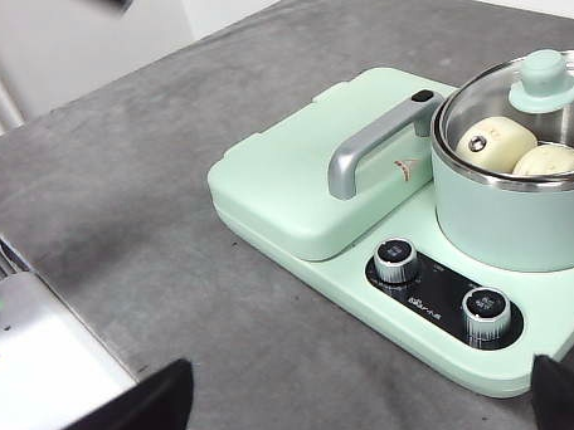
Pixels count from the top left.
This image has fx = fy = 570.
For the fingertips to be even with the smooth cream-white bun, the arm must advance 33.6cm.
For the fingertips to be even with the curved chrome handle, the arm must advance 36.2cm.
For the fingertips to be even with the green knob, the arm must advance 29.3cm.
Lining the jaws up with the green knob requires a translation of 12.2cm to the right and 3.5cm up.
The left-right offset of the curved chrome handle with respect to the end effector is 0.9cm to the right.
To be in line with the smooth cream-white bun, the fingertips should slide 10.4cm to the right.
